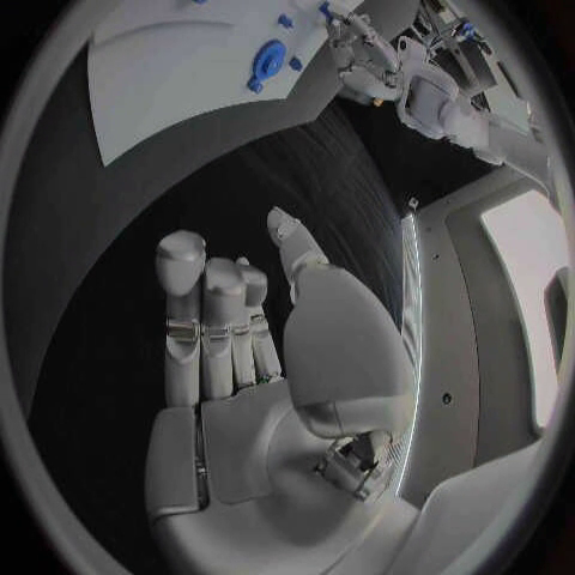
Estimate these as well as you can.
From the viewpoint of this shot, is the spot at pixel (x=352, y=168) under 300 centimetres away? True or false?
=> True
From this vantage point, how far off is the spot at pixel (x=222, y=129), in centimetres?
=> 24.3 centimetres
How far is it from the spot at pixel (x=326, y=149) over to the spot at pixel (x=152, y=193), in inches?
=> 58.5 inches
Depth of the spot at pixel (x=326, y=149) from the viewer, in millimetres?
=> 1241 millimetres
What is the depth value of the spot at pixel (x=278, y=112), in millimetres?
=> 339 millimetres
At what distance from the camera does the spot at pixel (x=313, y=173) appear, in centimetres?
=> 103.9 centimetres
